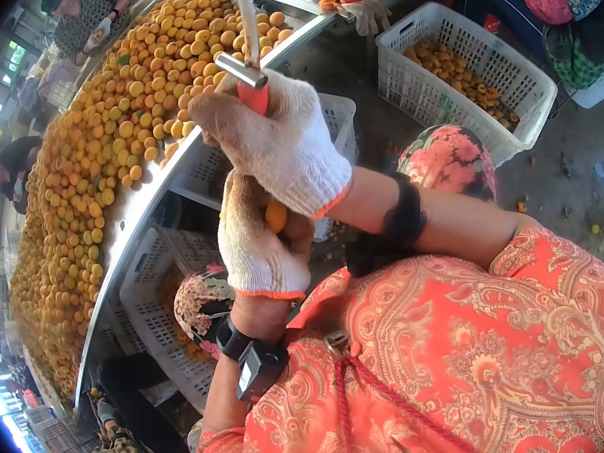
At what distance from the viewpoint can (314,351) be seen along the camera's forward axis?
20.1 cm

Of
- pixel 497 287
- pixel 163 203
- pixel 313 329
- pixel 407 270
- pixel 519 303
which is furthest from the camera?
pixel 163 203

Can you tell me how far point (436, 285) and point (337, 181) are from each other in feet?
0.344

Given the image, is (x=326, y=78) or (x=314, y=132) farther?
(x=326, y=78)

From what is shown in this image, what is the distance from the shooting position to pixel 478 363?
0.107 metres

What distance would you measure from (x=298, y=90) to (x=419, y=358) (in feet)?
0.614

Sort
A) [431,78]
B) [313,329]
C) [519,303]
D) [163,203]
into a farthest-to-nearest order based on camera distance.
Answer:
[163,203] > [431,78] > [313,329] > [519,303]

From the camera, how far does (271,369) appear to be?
18.9 cm

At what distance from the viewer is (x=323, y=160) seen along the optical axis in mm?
167

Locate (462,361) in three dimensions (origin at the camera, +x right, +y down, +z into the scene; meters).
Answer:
(0.091, 0.081, 0.114)

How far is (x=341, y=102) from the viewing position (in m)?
0.579

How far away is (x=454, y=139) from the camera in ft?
0.967

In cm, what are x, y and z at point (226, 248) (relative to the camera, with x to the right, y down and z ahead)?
(-6.3, 1.8, 20.8)

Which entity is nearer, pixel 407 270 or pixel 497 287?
pixel 497 287

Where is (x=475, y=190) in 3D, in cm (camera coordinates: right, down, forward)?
(23.7, -5.0, 29.6)

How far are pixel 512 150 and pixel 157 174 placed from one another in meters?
0.913

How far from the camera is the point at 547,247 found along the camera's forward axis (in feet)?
0.452

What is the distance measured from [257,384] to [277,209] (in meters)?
0.153

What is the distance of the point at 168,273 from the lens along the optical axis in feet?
3.101

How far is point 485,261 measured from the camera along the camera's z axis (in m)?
0.199

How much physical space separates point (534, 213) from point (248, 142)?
997 mm

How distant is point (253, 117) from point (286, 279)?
0.130 m
